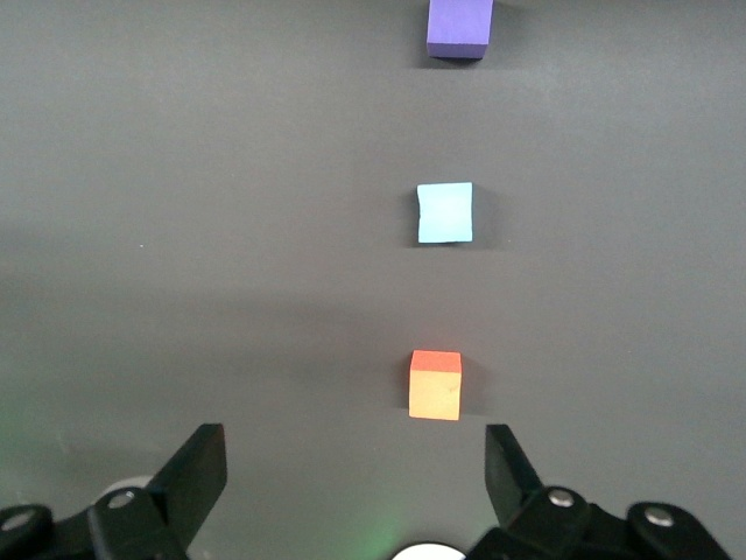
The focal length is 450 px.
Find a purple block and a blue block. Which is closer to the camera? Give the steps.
Purple block: at (457, 22), depth ~ 44.0 cm
Blue block: at (444, 201), depth ~ 49.4 cm
Depths: 44.0 < 49.4
Answer: purple block
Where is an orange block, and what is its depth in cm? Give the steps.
Location: (434, 370)
Edges: (434, 417), (436, 351)
Span in pixels = sqrt((436 - 434)**2 + (417 - 351)**2) = 66 px
Physical span ~ 8.3 cm
Distance from the camera = focal length * physical span / span in pixels = 450 * 8.3 / 66 = 56.6 cm
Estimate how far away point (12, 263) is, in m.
0.654
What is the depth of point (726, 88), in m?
0.469
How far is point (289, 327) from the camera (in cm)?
61.1
